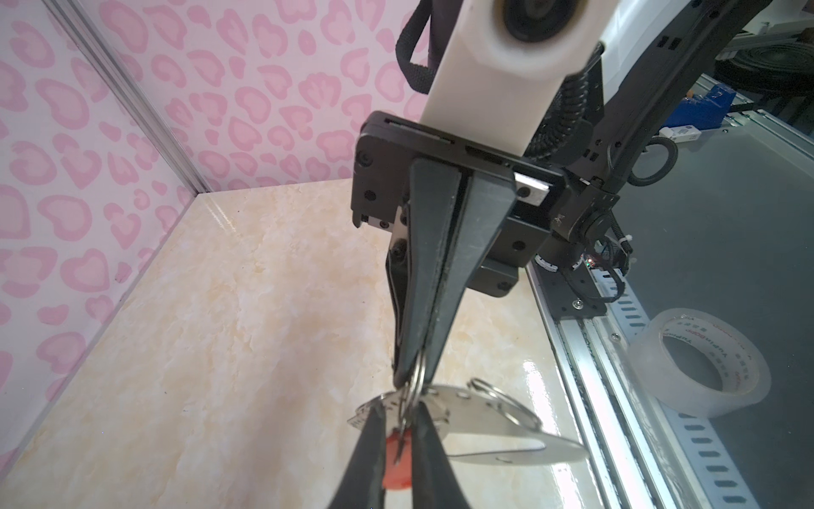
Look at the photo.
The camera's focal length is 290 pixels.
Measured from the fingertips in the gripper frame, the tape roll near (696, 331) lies 35.8 cm to the right, 13.8 cm down and 19.5 cm forward.
